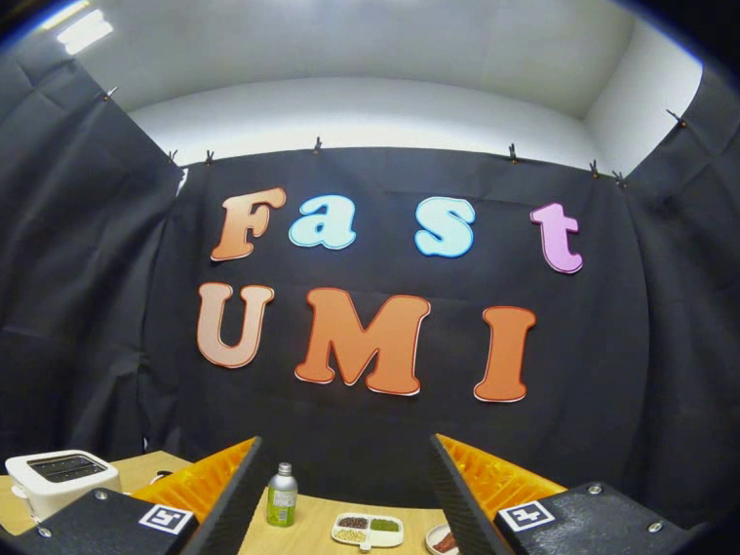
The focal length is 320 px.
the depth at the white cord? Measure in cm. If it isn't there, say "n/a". n/a
